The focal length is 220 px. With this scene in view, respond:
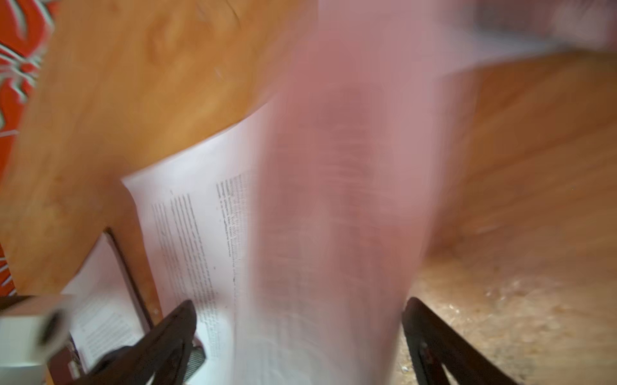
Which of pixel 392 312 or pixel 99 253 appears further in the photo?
pixel 99 253

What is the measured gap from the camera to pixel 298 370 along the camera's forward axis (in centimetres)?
15.5

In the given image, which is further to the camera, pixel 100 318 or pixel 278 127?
pixel 100 318

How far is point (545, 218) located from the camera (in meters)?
0.090

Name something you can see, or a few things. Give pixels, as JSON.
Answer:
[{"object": "mid sheet", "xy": [333, 217]}]

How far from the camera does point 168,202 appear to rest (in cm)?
20.5

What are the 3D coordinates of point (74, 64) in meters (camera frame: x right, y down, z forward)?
(-0.275, -0.138, 0.260)

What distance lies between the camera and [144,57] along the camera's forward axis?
0.198 m

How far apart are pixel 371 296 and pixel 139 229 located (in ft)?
0.800

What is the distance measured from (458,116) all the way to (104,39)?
324mm

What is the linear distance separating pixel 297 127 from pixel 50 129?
1.351ft

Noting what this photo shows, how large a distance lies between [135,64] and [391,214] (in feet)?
0.838

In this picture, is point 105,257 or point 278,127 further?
point 105,257

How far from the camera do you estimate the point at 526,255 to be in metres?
0.093

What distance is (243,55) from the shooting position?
0.485ft

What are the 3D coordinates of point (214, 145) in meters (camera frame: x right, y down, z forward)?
(-0.069, -0.031, 0.170)

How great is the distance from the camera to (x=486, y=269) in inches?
3.96

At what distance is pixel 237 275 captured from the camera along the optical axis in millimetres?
173
